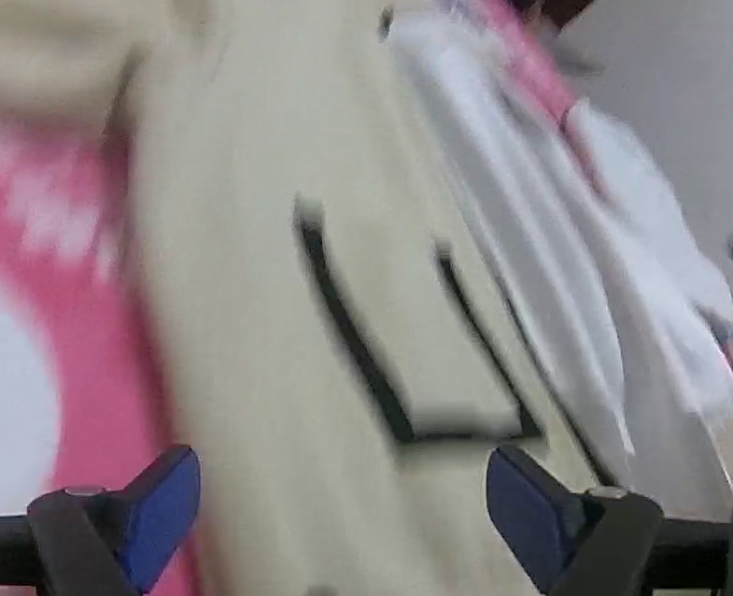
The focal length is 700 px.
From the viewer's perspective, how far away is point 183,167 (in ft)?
0.88

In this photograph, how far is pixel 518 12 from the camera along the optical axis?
1.29 meters

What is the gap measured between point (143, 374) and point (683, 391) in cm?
33.7

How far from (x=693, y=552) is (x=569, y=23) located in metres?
2.41

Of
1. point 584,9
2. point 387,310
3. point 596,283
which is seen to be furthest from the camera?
point 584,9

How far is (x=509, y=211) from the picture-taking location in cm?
46.7

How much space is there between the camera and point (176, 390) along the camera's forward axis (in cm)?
21.2

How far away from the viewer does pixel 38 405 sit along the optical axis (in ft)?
0.58

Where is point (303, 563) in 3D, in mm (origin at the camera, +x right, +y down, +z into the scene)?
(-19, 81, 201)

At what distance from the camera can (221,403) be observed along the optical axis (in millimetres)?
216

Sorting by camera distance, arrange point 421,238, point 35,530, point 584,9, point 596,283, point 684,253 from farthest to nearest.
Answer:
1. point 584,9
2. point 684,253
3. point 596,283
4. point 421,238
5. point 35,530

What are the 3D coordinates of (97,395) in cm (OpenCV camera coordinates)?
(-8.0, 2.9, 19.5)

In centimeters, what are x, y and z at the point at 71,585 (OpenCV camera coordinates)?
(-3.5, 3.4, 7.2)

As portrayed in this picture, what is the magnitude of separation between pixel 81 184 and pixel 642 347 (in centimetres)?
35.2

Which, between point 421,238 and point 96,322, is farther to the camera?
point 421,238

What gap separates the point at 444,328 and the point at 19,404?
0.22 meters

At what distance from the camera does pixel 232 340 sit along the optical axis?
0.774 feet

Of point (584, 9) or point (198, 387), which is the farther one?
point (584, 9)

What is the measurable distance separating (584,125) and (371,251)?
56.8cm

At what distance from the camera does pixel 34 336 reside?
18.8cm

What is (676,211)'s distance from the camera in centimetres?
87.6

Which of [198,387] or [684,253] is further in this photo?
[684,253]

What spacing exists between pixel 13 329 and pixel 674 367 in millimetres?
383
